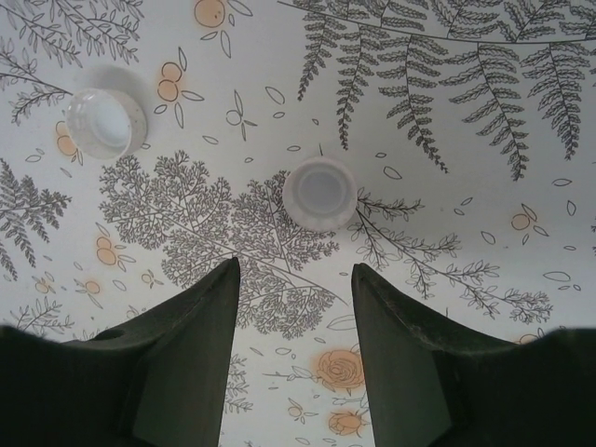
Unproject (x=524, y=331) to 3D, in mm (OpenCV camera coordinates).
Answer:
(108, 53, 174)

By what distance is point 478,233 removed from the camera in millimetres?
161

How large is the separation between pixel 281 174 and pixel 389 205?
0.05 meters

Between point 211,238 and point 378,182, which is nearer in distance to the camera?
point 378,182

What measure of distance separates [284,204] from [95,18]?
0.11 metres

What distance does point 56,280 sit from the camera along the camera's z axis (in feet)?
0.68

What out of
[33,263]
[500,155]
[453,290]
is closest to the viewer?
[500,155]

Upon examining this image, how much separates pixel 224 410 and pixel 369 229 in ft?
0.48

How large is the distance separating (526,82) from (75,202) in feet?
0.70

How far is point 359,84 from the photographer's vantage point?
14.7 cm

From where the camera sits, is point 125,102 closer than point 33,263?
Yes

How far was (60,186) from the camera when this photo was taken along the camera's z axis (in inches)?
7.33

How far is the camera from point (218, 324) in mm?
107

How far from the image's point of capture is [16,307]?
0.22m

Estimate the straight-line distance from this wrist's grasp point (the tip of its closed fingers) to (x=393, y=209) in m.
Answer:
0.05

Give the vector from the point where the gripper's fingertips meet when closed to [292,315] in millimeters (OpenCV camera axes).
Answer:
(-2, 29, 42)

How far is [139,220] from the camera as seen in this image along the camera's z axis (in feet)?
0.61

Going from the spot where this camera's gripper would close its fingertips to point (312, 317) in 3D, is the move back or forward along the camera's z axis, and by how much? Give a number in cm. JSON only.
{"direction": "forward", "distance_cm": 4.0}

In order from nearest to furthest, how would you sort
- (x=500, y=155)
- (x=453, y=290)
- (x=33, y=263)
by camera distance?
(x=500, y=155) < (x=453, y=290) < (x=33, y=263)

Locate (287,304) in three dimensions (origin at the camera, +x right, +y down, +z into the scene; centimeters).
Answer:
(-0.6, 4.3, 18.9)

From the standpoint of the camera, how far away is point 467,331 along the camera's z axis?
79mm

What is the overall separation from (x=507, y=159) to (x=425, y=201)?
0.118ft

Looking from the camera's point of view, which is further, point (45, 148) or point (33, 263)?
point (33, 263)

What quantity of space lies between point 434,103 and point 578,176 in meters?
0.07

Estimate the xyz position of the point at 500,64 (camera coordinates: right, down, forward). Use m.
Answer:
(0.076, -0.059, 0.137)

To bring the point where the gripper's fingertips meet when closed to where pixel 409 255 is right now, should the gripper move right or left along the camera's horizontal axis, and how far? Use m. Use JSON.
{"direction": "right", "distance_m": 0.052}

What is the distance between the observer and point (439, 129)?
0.15 metres
